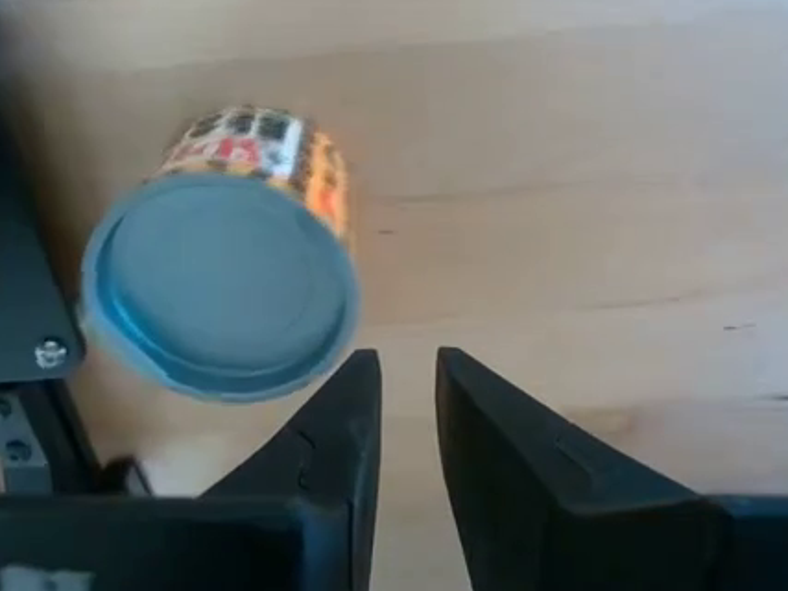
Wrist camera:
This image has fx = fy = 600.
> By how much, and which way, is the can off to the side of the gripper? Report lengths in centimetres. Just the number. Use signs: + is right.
-4.1
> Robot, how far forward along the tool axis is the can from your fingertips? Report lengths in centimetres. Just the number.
4.0
